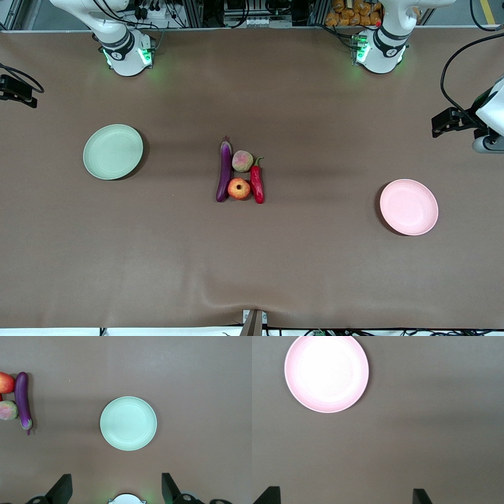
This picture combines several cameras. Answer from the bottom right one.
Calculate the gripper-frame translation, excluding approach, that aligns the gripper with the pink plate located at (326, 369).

7.3 cm to the left / 14.2 cm up

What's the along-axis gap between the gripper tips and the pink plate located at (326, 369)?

39.5 cm

